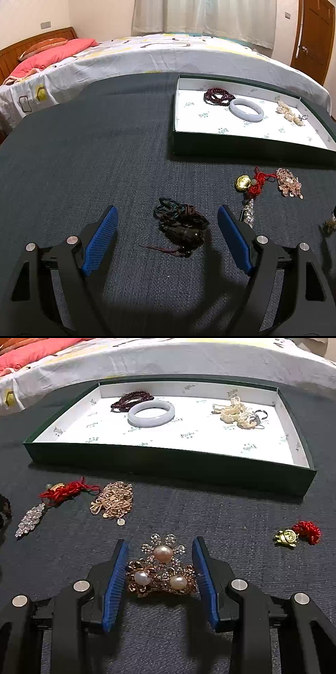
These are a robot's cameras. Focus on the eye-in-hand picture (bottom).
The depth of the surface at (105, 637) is 11.7cm.
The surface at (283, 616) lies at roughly 6.5cm from the camera.
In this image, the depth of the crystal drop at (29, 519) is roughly 17.5cm.
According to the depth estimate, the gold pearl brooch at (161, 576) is 12.3cm from the camera.
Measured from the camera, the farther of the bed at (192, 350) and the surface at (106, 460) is the bed at (192, 350).
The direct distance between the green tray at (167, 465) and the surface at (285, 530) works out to 11.8cm.
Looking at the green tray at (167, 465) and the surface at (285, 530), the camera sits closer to the surface at (285, 530).
